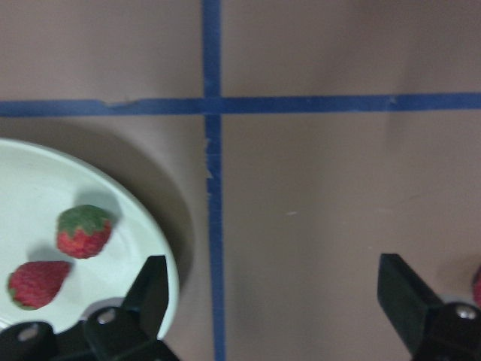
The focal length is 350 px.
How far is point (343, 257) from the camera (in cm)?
24.5
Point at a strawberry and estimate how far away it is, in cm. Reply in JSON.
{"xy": [84, 226], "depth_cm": 20.1}
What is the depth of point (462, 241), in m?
0.238
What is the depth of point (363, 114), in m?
0.199
